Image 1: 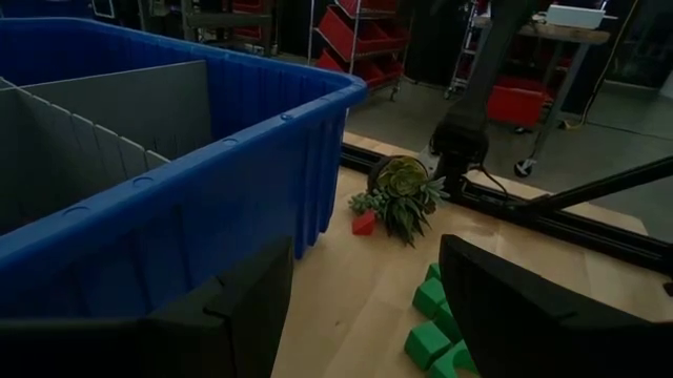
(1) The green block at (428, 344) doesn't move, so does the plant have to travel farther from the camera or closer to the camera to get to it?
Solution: closer
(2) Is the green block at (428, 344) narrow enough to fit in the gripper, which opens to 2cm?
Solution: no
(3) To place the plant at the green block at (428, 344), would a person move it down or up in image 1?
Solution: down
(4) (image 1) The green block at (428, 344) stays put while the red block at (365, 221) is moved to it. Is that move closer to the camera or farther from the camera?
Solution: closer
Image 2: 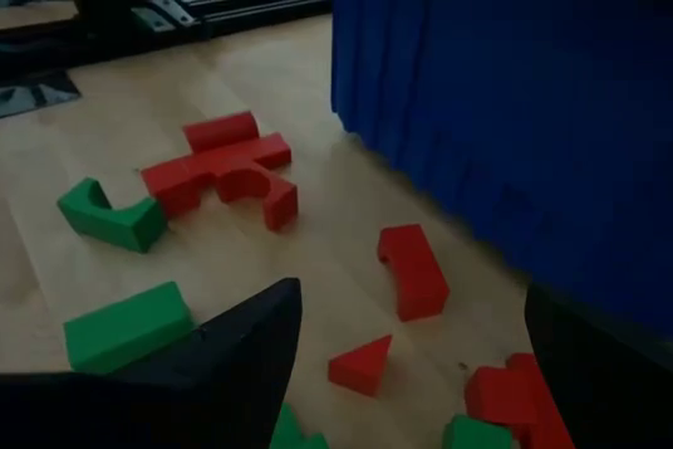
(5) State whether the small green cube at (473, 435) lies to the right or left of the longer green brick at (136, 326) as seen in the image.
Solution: right
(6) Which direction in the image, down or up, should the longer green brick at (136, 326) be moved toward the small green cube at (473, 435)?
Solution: down
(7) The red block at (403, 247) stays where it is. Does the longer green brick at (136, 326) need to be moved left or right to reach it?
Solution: right
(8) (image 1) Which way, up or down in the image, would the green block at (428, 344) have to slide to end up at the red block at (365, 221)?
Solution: up
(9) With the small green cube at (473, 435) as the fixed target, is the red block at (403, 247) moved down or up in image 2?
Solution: down
